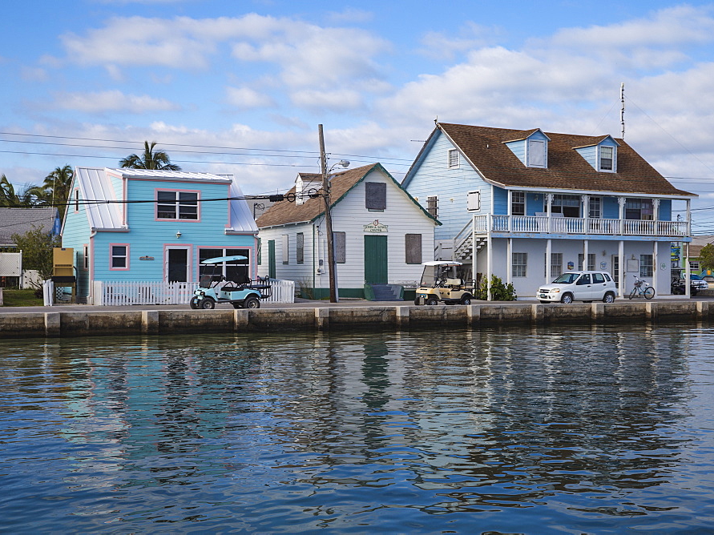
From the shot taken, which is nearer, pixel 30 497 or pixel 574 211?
pixel 30 497

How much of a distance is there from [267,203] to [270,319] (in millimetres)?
32339

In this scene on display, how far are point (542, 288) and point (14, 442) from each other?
3133cm

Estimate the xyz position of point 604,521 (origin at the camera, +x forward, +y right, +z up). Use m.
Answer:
(8.16, 2.56, -2.63)

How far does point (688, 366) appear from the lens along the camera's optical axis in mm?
20468

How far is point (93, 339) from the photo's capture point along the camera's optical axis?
1051 inches

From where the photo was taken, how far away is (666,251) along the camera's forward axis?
4959 centimetres

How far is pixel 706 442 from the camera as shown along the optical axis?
38.1 feet

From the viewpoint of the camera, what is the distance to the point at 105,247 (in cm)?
3576

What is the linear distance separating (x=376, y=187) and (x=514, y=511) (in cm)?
3424

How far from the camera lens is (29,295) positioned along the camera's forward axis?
139 feet

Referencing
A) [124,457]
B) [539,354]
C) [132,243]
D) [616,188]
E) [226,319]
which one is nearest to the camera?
[124,457]

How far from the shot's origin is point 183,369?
19.5 meters

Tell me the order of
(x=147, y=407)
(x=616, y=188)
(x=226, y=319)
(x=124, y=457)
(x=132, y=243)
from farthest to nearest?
(x=616, y=188) → (x=132, y=243) → (x=226, y=319) → (x=147, y=407) → (x=124, y=457)

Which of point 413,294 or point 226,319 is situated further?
point 413,294

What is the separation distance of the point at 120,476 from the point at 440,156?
40700mm

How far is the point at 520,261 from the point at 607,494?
36530 millimetres

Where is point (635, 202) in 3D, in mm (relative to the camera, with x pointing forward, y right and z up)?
(48844, 17219, 4045)

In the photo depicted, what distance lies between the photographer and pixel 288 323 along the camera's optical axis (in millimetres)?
29453

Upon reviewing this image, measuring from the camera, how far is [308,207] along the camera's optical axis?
1718 inches

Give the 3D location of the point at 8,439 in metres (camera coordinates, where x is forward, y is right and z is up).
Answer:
(11.81, -5.15, -2.54)

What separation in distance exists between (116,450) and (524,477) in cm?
561

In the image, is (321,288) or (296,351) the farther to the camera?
(321,288)
